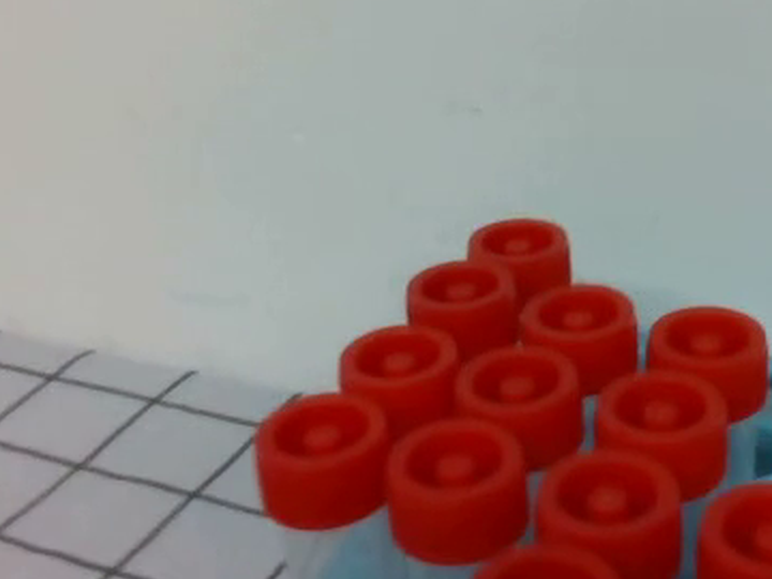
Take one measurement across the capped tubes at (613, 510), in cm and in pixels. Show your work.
Real size ≈ 2.8 cm
Endpoints: (552, 471), (678, 553)
Size in pixels = √((678 − 552)² + (553 − 471)²) = 150 px
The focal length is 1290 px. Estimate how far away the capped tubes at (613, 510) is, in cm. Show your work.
Depth = focal length × real size / size in pixels = 1290 × 2.8 / 150 = 24.1 cm
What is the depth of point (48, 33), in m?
0.451
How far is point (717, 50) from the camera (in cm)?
36.0
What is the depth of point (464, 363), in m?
0.309
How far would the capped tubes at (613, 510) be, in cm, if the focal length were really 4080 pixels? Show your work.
Depth = focal length × real size / size in pixels = 4080 × 2.8 / 150 = 76.2 cm
